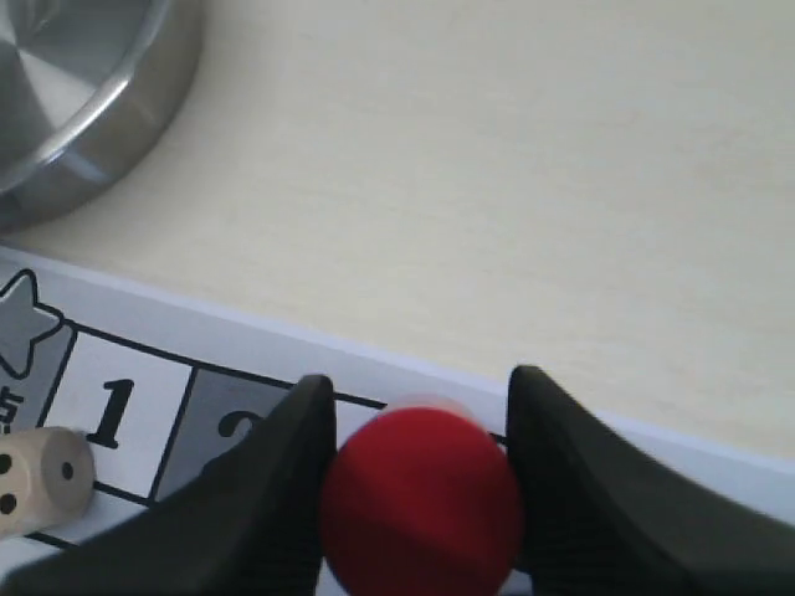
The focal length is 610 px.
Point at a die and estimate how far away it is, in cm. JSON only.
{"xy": [45, 462], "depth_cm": 18.3}
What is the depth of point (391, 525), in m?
0.098
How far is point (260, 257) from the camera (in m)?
0.216
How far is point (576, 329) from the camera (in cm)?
19.7
